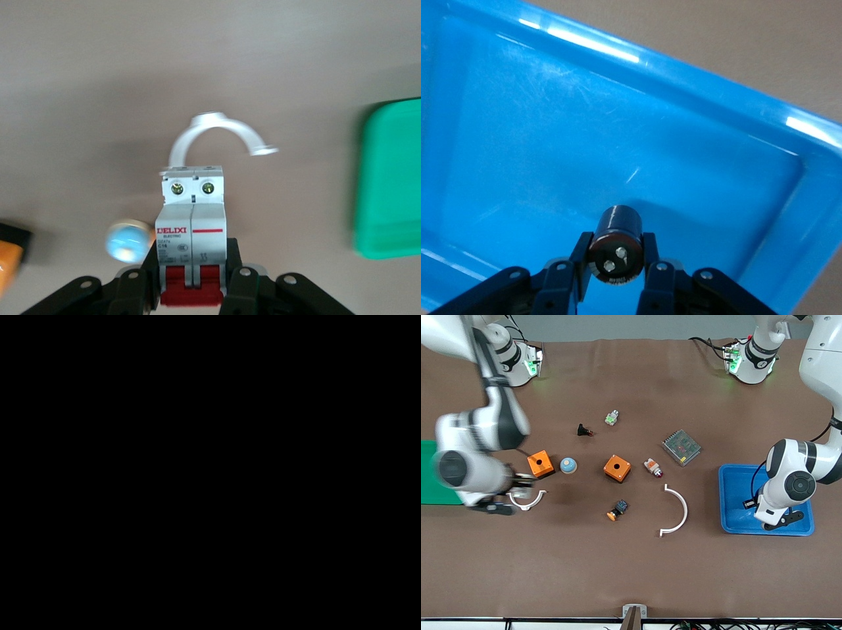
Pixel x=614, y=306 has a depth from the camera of 23 cm.
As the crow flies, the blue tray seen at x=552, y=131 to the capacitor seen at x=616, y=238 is 11 cm.
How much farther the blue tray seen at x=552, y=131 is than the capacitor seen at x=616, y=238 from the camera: 6 cm.
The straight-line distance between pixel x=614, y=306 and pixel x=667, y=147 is 16 cm.
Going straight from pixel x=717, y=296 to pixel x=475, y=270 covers 24 cm.
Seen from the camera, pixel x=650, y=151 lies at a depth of 19 cm.
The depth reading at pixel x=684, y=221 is 20 cm.
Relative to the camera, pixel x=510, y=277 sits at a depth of 11 cm.
